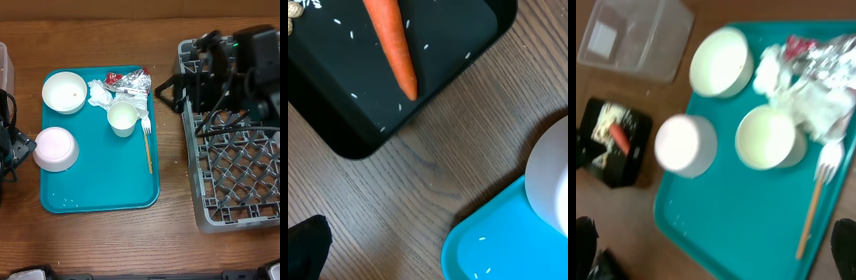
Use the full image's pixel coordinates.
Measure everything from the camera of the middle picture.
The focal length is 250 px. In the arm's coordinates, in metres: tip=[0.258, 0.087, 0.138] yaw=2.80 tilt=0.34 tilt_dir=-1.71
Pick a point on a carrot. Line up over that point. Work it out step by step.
Carrot: pixel (392, 47)
Where the gripper would land: (460, 157)
Gap right in the image ≈ -0.059 m
Gap up in the image ≈ 0.096 m
Image right, in the arm's axes = (cos(yaw), sin(yaw)) = (cos(2.80), sin(2.80)) = (-0.942, 0.335)
Image up, in the arm's axes = (-sin(yaw), cos(yaw)) = (-0.335, -0.942)
Move = gap right * image right + gap up * image up = -0.059 * (-0.942, 0.335) + 0.096 * (-0.335, -0.942) = (0.023, -0.110) m
New position = tip + move = (0.258, 0.087) + (0.023, -0.110) = (0.281, -0.023) m
Distance to move = sqrt(0.023^2 + (-0.110)^2) = 0.112 m
Lined up to begin with (within 0.02 m)? 0.112 >= 0.02, so no
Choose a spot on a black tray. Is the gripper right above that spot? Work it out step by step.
Black tray: pixel (457, 47)
Where the gripper would land: (460, 157)
Gap right in the image ≈ -0.005 m
Gap up in the image ≈ 0.100 m
Image right, in the arm's axes = (cos(yaw), sin(yaw)) = (cos(2.80), sin(2.80)) = (-0.942, 0.335)
Image up, in the arm's axes = (-sin(yaw), cos(yaw)) = (-0.335, -0.942)
Move = gap right * image right + gap up * image up = -0.005 * (-0.942, 0.335) + 0.100 * (-0.335, -0.942) = (-0.029, -0.096) m
New position = tip + move = (0.258, 0.087) + (-0.029, -0.096) = (0.229, -0.009) m
Distance to move = sqrt((-0.029)^2 + (-0.096)^2) = 0.100 m
Lined up (within 0.02 m)? 0.100 >= 0.02, so no
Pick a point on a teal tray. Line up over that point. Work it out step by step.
Teal tray: pixel (496, 241)
Where the gripper would land: (460, 157)
Gap right in the image ≈ 0.036 m
Gap up in the image ≈ -0.081 m
Image right, in the arm's axes = (cos(yaw), sin(yaw)) = (cos(2.80), sin(2.80)) = (-0.942, 0.335)
Image up, in the arm's axes = (-sin(yaw), cos(yaw)) = (-0.335, -0.942)
Move = gap right * image right + gap up * image up = 0.036 * (-0.942, 0.335) + (-0.081) * (-0.335, -0.942) = (-0.007, 0.088) m
New position = tip + move = (0.258, 0.087) + (-0.007, 0.088) = (0.251, 0.175) m
Distance to move = sqrt((-0.007)^2 + 0.088^2) = 0.088 m
Lined up to begin with (within 0.02 m)? 0.088 >= 0.02, so no
